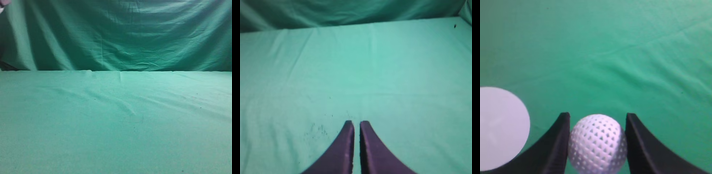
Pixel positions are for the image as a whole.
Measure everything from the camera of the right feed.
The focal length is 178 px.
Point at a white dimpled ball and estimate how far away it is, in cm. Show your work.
Location: (598, 146)
Opposite edges: (568, 143), (626, 143)
Apparent span = 626 - 568 = 58 px
Real span ~ 3.3 cm
Depth = focal length * real span / apparent span = 178 * 3.3 / 58 = 10.1 cm
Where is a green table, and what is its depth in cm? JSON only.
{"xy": [618, 61], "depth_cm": 30.4}
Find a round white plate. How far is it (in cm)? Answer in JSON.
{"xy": [500, 129], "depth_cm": 26.1}
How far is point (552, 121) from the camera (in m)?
0.276
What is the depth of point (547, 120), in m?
0.276
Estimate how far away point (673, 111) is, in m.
0.301
